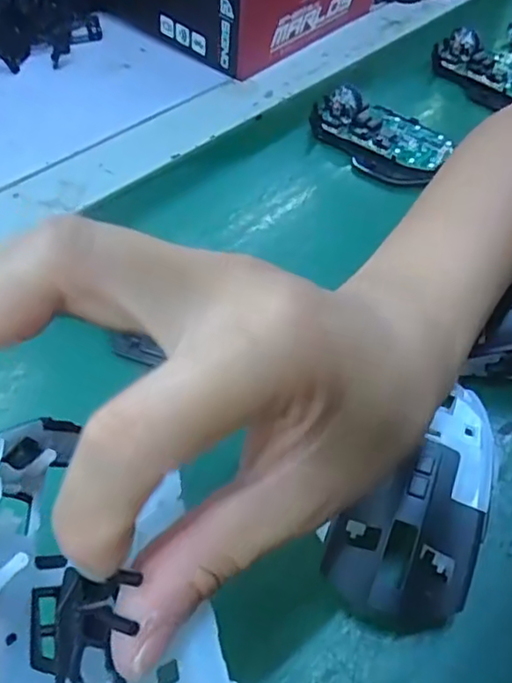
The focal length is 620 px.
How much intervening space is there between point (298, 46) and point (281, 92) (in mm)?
64

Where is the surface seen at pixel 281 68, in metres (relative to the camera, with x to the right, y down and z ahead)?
(0.021, -0.227, 0.501)

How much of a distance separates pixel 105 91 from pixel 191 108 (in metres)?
0.08

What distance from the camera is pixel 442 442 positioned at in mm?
248

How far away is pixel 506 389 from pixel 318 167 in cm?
20.6

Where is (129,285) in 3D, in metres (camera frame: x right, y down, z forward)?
(-0.026, -0.012, 0.129)

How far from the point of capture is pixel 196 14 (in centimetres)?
51.3

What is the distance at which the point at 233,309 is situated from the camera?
0.440 feet

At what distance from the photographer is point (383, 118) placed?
1.435ft

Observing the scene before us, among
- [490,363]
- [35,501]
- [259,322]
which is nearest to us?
[259,322]

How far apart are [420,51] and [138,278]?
1.628ft

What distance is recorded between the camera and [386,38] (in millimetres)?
544

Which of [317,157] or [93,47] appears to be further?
[93,47]

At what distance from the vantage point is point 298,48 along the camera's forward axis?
0.52 meters

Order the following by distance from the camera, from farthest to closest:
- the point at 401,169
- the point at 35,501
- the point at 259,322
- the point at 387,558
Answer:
1. the point at 401,169
2. the point at 387,558
3. the point at 35,501
4. the point at 259,322

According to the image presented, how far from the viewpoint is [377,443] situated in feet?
0.51

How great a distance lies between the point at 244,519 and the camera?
0.489 ft

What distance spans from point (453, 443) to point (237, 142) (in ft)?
0.95

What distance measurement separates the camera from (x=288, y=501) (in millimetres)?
151

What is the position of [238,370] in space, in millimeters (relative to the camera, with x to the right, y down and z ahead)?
(-3, 6, 125)

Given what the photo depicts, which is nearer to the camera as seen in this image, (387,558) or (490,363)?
(387,558)

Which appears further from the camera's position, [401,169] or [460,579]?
[401,169]

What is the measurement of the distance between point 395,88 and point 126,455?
0.45 meters
